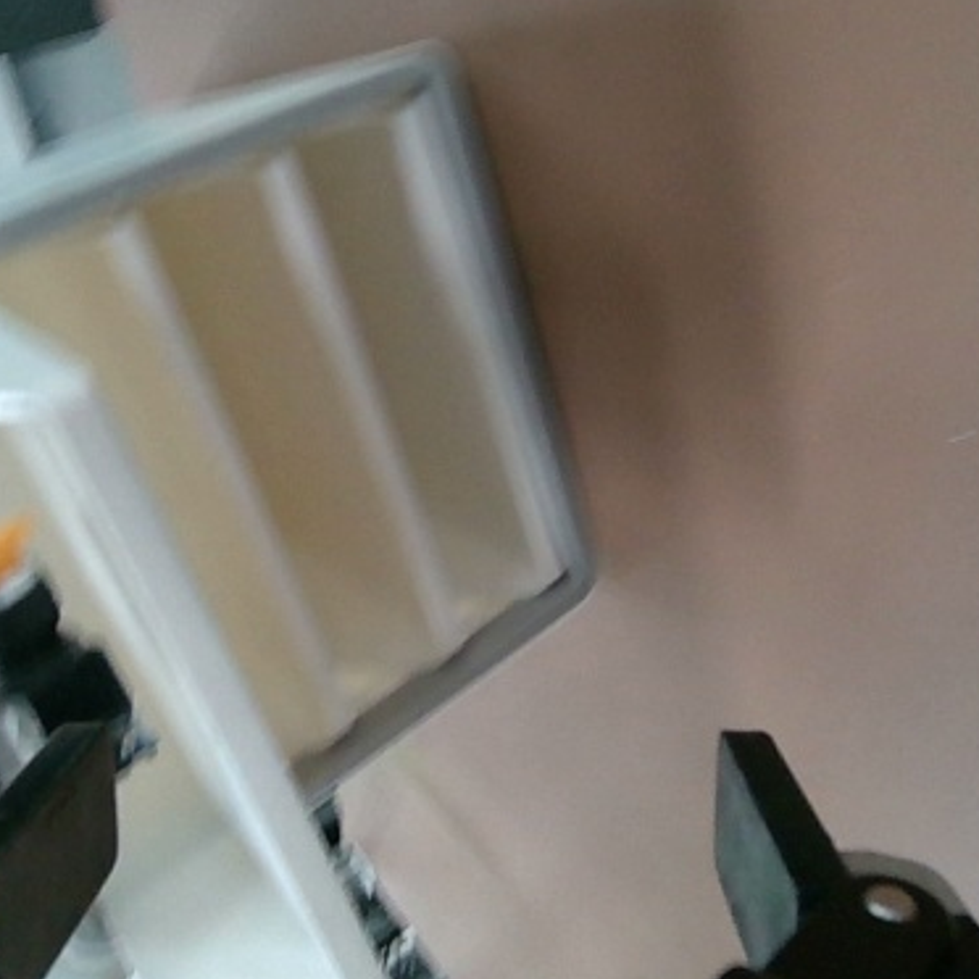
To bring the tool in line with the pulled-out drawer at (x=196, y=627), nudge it left.
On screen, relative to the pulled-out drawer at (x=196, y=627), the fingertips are lower.
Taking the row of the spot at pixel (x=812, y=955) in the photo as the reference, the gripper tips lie above it.
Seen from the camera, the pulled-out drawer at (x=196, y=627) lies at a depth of 30.6 centimeters.
